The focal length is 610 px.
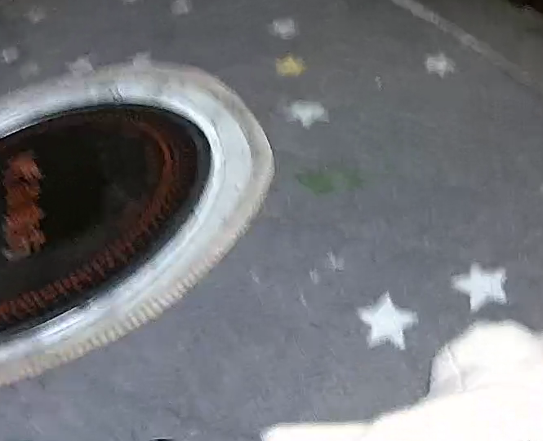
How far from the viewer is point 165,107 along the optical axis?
41.9 cm

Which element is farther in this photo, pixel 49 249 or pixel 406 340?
pixel 49 249

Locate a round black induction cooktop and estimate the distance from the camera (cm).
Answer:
(44, 219), 33.8 cm

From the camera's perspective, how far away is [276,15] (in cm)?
53.1

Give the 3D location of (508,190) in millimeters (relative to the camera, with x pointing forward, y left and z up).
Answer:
(300, -122, 18)

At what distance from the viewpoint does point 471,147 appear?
0.333 metres

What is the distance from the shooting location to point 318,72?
42.5cm

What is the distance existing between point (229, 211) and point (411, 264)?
0.324ft

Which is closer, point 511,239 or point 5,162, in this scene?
point 511,239

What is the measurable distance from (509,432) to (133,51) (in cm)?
44.9

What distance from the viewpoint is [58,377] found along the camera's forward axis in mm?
242

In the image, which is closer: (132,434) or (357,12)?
(132,434)

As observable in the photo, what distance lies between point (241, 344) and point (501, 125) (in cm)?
21.6

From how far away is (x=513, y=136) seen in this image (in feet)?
1.109

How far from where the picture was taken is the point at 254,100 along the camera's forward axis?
40.2 cm

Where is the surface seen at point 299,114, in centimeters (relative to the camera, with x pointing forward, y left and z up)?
(38.1, -1.7, 6.7)

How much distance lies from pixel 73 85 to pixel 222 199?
0.231 meters

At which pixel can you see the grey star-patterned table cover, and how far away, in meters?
(264,301), 0.259 meters

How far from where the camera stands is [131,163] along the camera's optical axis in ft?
1.209
